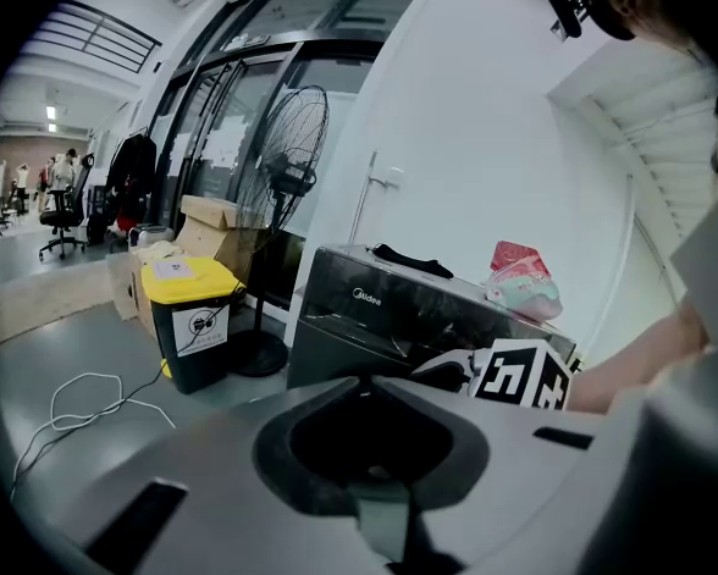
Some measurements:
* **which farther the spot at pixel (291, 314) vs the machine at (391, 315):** The spot at pixel (291, 314)
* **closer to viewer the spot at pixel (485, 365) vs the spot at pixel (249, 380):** The spot at pixel (485, 365)
